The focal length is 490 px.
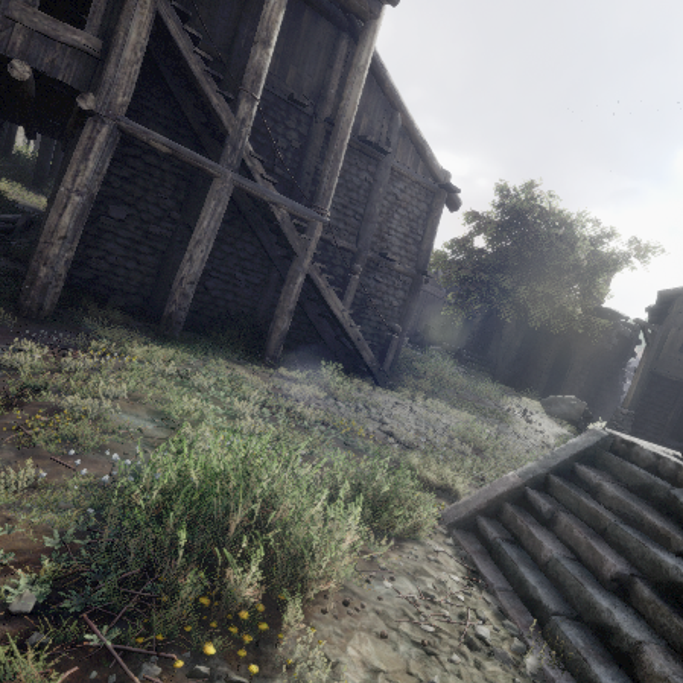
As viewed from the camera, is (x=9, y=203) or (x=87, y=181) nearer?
(x=87, y=181)

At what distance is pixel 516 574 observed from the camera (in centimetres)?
431

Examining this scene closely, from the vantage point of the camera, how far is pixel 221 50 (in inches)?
481

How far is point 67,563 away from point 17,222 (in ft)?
45.9

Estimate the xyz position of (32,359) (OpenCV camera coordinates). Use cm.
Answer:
(-449, 28, 762)

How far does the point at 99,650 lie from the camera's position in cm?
245

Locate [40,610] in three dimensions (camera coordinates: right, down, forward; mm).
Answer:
(-1544, 1399, 2657)

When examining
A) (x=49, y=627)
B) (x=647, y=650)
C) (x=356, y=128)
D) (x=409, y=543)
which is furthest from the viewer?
(x=356, y=128)

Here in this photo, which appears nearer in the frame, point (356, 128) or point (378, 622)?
point (378, 622)

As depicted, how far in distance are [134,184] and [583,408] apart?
17.8 meters

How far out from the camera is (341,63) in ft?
44.7

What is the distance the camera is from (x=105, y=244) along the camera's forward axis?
469 inches

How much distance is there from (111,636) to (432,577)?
2599 millimetres

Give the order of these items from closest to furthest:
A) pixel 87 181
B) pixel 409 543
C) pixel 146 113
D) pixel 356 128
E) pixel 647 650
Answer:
pixel 647 650, pixel 409 543, pixel 87 181, pixel 146 113, pixel 356 128

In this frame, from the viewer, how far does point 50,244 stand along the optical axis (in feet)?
30.9

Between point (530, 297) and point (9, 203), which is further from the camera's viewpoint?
point (530, 297)

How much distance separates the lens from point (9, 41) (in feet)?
28.9

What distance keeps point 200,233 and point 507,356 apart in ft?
70.4

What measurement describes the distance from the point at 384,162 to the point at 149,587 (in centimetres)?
1396

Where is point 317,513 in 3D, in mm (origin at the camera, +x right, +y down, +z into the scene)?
(-176, 1380, 3912)

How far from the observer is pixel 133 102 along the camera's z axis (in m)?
11.6

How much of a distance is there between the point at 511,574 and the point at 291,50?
524 inches

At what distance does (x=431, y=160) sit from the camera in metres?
15.6
